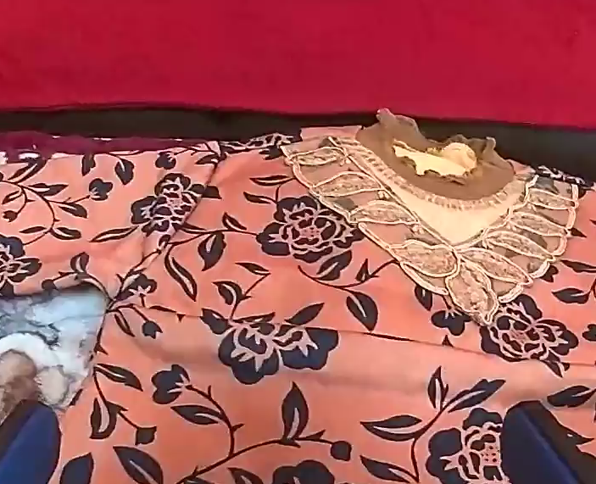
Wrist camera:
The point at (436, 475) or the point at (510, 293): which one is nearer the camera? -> the point at (436, 475)
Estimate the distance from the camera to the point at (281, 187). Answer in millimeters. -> 412 millimeters
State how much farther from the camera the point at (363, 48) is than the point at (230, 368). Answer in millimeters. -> 210 millimeters
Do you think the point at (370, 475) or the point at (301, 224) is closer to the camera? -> the point at (370, 475)
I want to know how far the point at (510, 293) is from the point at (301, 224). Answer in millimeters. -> 159 millimeters
